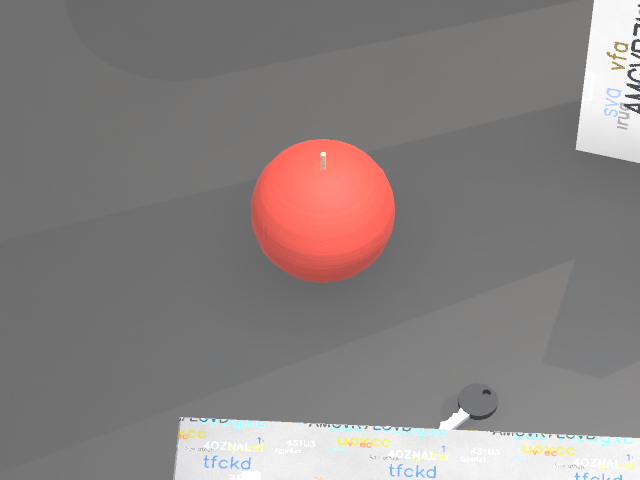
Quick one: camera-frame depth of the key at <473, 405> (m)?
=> 1.2 m
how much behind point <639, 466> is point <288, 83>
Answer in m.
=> 0.2 m
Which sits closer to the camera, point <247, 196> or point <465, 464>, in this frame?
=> point <465, 464>
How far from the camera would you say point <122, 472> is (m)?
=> 1.2 m
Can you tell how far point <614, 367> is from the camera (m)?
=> 1.2 m
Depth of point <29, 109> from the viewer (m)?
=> 1.3 m
